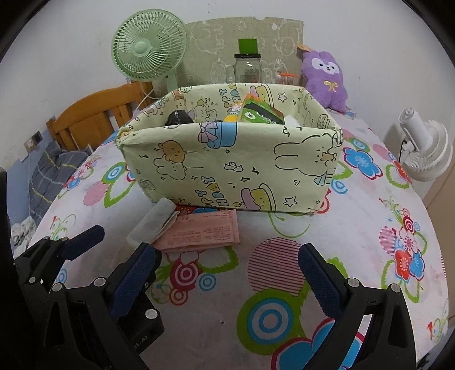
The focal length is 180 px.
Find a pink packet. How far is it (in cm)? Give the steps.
Position in the image: (204, 230)
Edge pixels: (161, 235), (237, 226)
Apparent size = √((237 - 161)² + (235 - 226)²) = 77 px
Physical size ≈ 7.5 cm
Distance from the camera = focal length × physical size / apparent size = 180 × 7.5 / 77 = 17.5 cm
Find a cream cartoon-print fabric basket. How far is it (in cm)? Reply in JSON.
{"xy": [209, 162], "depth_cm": 13.9}
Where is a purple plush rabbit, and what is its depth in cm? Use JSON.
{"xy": [321, 70], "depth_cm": 34.3}
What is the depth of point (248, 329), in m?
0.105
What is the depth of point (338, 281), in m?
0.065
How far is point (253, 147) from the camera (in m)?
0.121
